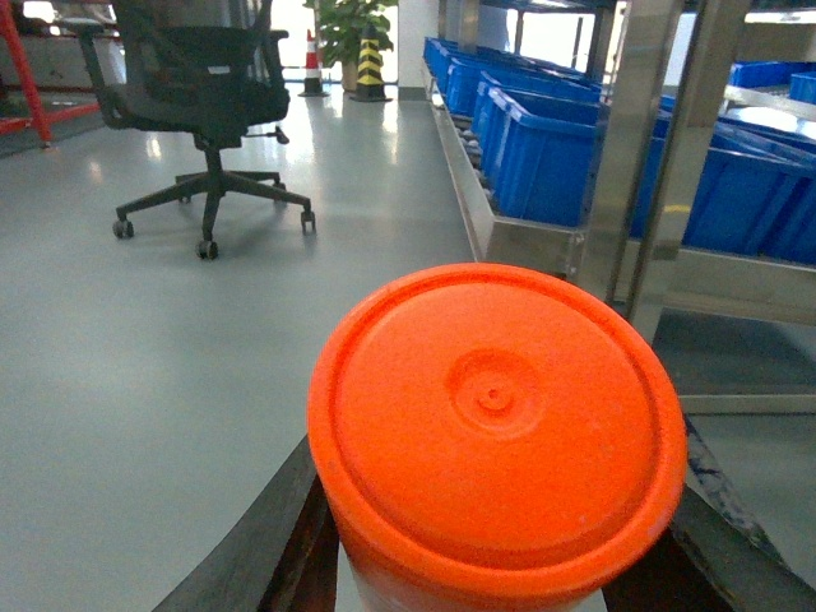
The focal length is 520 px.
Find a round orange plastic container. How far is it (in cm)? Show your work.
Pixel: (497, 432)
Endpoints: (309, 437), (685, 437)
Size in pixels = 685 - 309 = 376 px
Actual size ≈ 4.7 cm
Distance = focal length * actual size / size in pixels = 520 * 4.7 / 376 = 6.5 cm
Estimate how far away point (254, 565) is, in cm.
6.2
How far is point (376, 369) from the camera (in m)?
0.07
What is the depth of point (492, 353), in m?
0.07
